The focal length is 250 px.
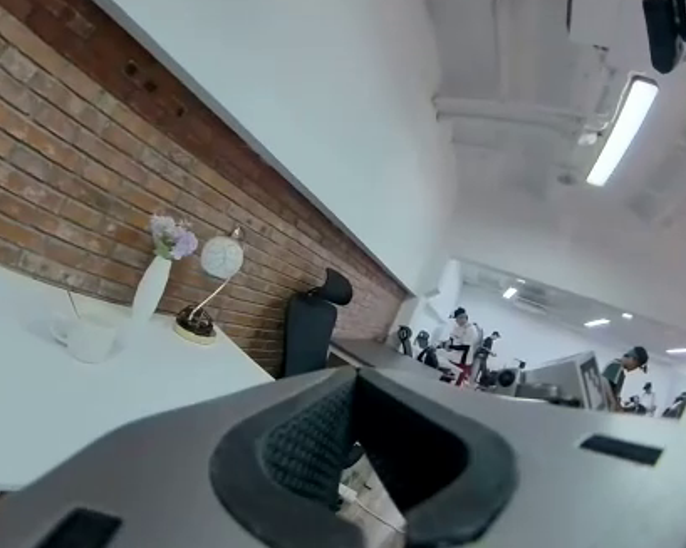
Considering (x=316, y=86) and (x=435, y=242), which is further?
(x=435, y=242)

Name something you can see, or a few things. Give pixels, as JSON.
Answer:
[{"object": "container", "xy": [89, 337]}]

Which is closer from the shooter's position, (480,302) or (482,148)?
(482,148)

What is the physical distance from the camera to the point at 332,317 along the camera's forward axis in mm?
1637

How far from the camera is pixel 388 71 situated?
1.118 m

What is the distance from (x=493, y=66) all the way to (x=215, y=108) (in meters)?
2.155

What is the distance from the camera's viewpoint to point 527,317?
5222mm

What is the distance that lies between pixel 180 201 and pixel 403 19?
61.92 inches

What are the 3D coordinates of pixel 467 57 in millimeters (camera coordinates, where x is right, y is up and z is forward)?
(1007, 1741, 1481)

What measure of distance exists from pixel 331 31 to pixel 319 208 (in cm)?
80.0

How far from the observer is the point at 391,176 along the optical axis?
1564 mm

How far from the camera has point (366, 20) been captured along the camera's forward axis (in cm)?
84.6

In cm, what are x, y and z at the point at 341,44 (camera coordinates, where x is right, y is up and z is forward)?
(-1.8, 95.6, 80.9)

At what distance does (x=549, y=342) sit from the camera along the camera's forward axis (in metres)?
4.885

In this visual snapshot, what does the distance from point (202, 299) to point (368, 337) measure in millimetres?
1954

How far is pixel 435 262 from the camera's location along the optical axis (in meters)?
3.263

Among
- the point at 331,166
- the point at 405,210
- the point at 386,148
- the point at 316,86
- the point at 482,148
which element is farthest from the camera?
the point at 482,148

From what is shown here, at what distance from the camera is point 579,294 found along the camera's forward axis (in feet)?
7.946
